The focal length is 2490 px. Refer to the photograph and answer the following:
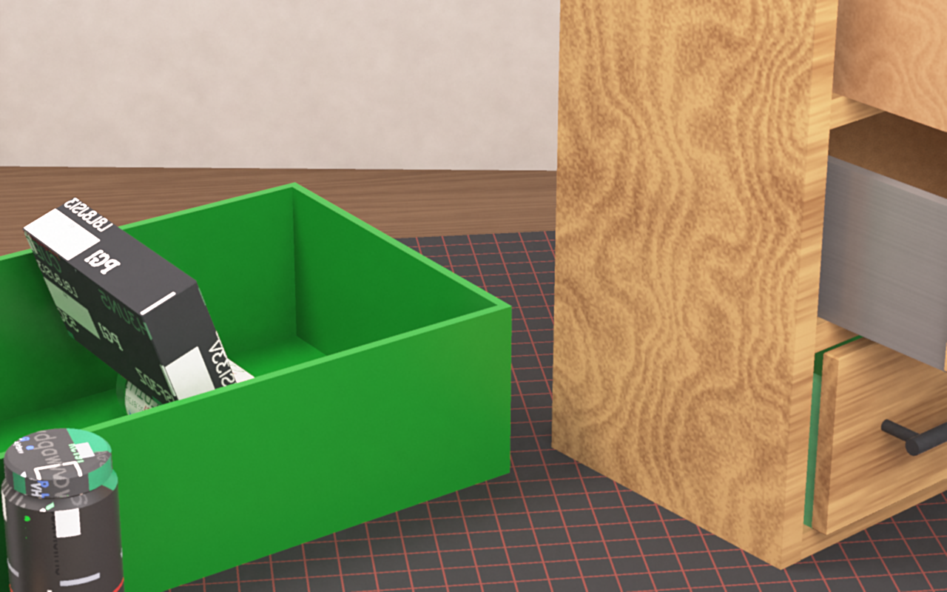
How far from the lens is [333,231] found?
173.9 cm

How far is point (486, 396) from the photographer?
1.601 metres

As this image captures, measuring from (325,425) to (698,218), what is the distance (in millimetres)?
260

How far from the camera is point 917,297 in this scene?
1.416m

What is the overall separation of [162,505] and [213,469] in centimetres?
3.8

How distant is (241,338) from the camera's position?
179.1 centimetres

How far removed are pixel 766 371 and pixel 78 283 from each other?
44.0cm

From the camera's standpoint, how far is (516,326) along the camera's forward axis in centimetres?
184.3

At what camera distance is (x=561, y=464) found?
1.647 m

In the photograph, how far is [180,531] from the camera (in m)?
1.491

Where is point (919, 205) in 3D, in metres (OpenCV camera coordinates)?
(0.250, -0.051, 1.395)

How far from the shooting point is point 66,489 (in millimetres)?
1350

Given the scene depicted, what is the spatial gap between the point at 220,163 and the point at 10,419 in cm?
221.8

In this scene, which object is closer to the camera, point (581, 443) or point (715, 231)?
point (715, 231)

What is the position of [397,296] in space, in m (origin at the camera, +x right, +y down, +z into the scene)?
(-0.051, 0.000, 1.688)

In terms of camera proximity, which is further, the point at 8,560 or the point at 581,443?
the point at 581,443

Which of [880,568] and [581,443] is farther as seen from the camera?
[581,443]
